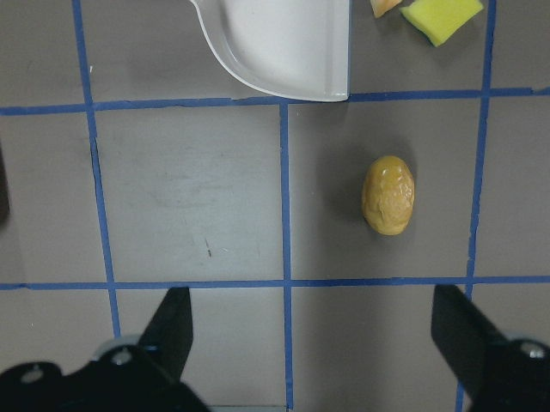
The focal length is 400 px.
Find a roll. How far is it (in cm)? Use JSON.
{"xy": [388, 195], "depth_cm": 43.6}
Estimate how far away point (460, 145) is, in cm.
48.6
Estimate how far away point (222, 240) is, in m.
0.513
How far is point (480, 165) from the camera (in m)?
0.488
